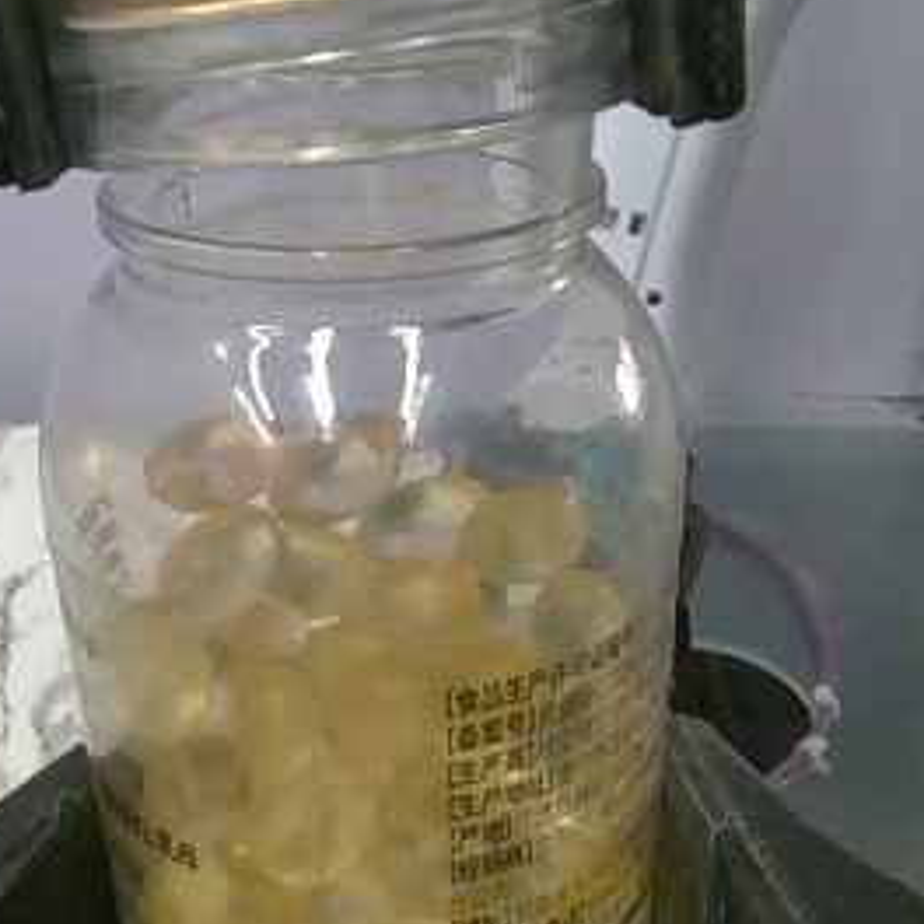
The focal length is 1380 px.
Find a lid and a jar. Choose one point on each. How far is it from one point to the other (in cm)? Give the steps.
Lid: at (337, 19), depth: about 7.9 cm
Jar: at (362, 439), depth: about 9.2 cm
Gap in the image plane: about 2.3 cm
Depth gap = 9.2 - 7.9 = 1.3 cm
Straight-line distance = sqrt(gap in the image plane^2 + depth gap^2) = sqrt(2.3^2 + 1.3^2) = 2.6 cm
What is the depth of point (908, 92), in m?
0.725
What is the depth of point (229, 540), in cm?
9.4
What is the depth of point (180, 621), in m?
0.097
